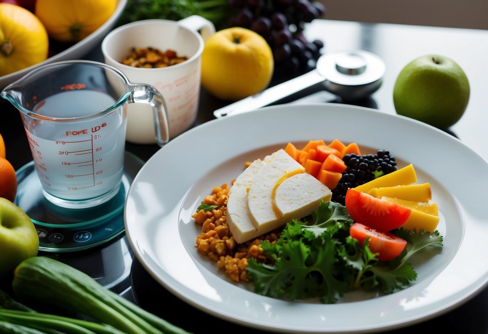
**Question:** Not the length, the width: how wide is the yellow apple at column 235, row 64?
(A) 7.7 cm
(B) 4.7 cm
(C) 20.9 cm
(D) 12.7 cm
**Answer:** A

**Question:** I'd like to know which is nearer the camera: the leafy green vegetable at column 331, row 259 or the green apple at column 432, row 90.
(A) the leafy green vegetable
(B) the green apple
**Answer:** A

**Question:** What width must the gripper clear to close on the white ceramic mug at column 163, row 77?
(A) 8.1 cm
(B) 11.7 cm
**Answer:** B

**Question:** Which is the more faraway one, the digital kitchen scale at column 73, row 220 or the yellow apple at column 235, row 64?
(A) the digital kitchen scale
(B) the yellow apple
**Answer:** B

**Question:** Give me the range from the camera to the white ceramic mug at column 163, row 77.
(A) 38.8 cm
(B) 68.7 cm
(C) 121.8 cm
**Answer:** B

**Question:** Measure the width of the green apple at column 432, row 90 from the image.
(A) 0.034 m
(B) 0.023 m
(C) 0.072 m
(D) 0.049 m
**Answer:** C

